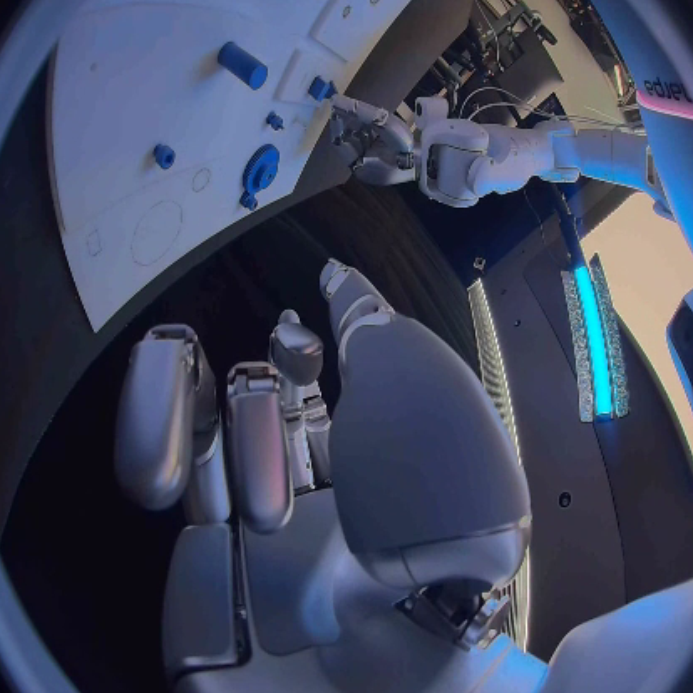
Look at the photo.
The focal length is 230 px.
Any idea how far pixel 486,340 is from pixel 295,189 (metres)? 2.28 meters
Tell me the distance between the camera and pixel 486,288. Answer in metres. 2.60 meters
Which is nearer to us in this shot, pixel 295,189 or pixel 345,205? pixel 295,189
is the camera less than 3.7 meters away from pixel 486,340 yes
I need to know which is nearer the camera, pixel 499,295 or pixel 354,201. pixel 354,201
